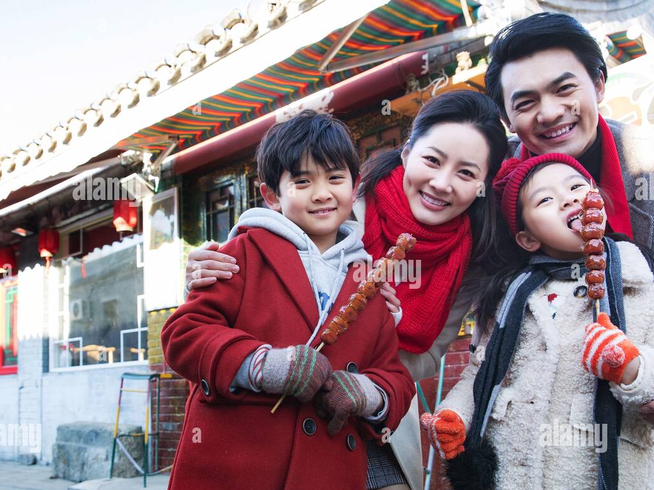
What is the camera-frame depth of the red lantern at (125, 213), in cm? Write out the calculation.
Edges: (125, 199), (125, 232)
Actual span parallel to the image plane ≈ 34.9 cm
Apparent span = 232 - 199 = 33 px
Focal length ≈ 610 px
Distance = focal length × actual span / apparent span = 610 × 34.9 / 33 = 645.1 cm
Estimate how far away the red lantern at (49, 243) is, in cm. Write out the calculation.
Edges: (48, 228), (48, 259)
Actual span parallel to the image plane ≈ 40.0 cm
Apparent span = 259 - 228 = 31 px
Distance = focal length × actual span / apparent span = 610 × 40.0 / 31 = 787.1 cm
